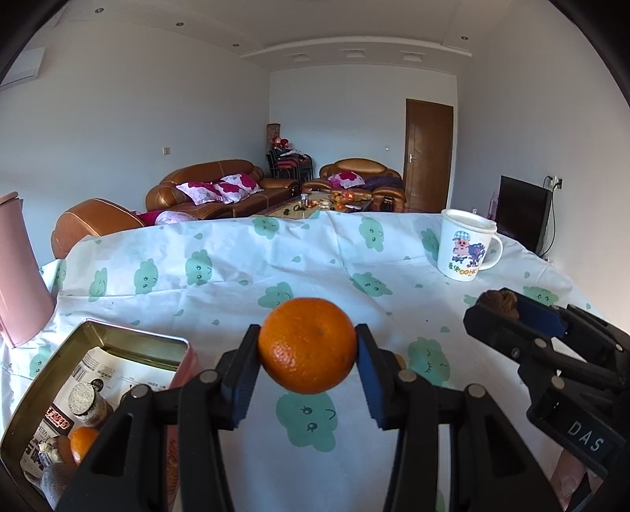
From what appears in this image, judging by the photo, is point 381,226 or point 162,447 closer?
point 162,447

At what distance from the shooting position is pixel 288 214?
1825 mm

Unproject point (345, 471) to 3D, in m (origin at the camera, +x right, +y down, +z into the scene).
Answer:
(0.024, 0.130, 0.113)

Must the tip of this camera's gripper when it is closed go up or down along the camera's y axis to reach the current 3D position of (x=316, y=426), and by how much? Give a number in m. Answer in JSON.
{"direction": "down", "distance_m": 0.078}

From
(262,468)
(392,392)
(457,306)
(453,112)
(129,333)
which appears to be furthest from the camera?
(453,112)

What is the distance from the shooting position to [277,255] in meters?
0.360

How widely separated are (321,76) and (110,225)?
438.1cm

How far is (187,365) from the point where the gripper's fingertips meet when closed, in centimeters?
9.1

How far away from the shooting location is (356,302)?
0.908 feet

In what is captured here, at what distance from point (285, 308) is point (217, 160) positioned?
11.815 ft

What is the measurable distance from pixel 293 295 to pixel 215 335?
11.0 centimetres

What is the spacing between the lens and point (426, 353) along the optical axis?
0.197 metres

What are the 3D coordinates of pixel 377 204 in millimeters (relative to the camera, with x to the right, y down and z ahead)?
(913, -854, 3021)

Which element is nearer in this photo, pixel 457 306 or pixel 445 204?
pixel 457 306

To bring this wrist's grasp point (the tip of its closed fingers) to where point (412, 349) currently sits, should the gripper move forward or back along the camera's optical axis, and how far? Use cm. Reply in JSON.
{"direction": "forward", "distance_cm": 7.3}

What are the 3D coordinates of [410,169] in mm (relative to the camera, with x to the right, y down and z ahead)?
(1806, -1769, 3731)

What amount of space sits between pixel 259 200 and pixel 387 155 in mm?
2540

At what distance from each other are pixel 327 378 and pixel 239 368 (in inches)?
1.41

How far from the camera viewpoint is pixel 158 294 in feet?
0.949

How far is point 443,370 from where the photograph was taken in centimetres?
18.0

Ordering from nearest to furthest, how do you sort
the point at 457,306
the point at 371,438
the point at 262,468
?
the point at 262,468
the point at 371,438
the point at 457,306

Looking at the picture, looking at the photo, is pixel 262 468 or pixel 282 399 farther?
pixel 282 399

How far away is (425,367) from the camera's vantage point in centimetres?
18.4

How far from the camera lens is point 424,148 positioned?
3.502 meters

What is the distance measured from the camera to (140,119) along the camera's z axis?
174.0 cm

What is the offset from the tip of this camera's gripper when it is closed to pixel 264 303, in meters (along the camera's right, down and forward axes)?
(-0.052, 0.006, 0.154)

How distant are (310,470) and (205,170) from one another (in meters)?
3.127
